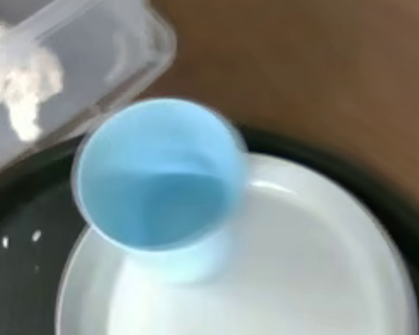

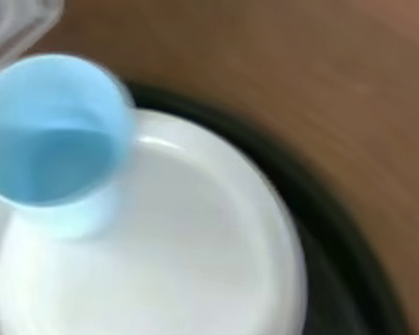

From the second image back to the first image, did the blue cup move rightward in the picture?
yes
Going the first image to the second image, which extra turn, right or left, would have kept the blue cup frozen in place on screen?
left
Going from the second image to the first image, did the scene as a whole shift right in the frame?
yes
